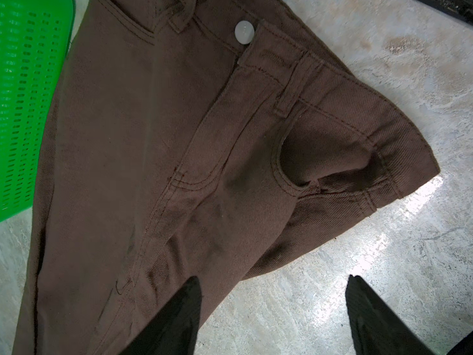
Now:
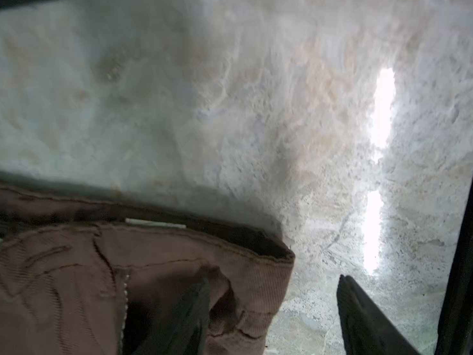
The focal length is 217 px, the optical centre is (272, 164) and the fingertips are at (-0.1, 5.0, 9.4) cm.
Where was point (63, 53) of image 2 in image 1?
[378, 19]
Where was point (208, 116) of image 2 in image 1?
[427, 109]
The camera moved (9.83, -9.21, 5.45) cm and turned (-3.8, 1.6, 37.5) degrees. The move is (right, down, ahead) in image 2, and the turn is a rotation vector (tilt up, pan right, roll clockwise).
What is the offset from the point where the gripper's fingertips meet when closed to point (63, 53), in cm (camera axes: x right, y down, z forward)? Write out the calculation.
Same point in image 1: (378, 19)
Lens distortion: small
Corrected for the turn = (378, 19) rotated by (3.8, -1.6, -37.5) degrees = (257, -36)
Shift in x = 257 − 63 = 194 px
Pixels from centre = 257 − 272 = -15 px
Depth = (focal length × move right − pixels from centre × move ahead) ÷ shift = (217 × 9.83 − (-15) × 5.45) ÷ 194 = (2133.11 − (-81.75)) ÷ 194 = 2214.86 ÷ 194 = 11.4 cm
Right of the camera ≈ -11.1 cm
Down from the camera ≈ -5.5 cm
From the fingertips = (right, down, depth) − fingertips = (-11.1, -5.5, 11.4) − (-0.1, 5.0, 9.4) = (-11.0, -10.5, 2.0) cm
Between the fingers? no
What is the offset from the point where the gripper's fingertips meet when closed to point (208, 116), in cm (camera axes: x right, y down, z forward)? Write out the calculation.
Same point in image 1: (427, 109)
Lens distortion: small
Corrected for the turn = (427, 109) rotated by (3.8, -1.6, -37.5) degrees = (353, 12)
Shift in x = 353 − 208 = 145 px
Pixels from centre = 353 − 272 = 81 px
Depth = (focal length × move right − pixels from centre × move ahead) ÷ shift = (217 × 9.83 − 81 × 5.45) ÷ 145 = (2133.11 − 441.45) ÷ 145 = 1691.66 ÷ 145 = 11.7 cm
Right of the camera = (x − centre x) × depth ÷ focal length = (208 − 272) × 11.7 ÷ 217 = -3.5 cm
Down from the camera = (y − centre y) × depth ÷ focal length = (116 − 164) × 11.7 ÷ 217 = -2.6 cm
From the fingertips = (right, down, depth) − fingertips = (-3.5, -2.6, 11.7) − (-0.1, 5.0, 9.4) = (-3.4, -7.6, 2.3) cm
Between the fingers? no
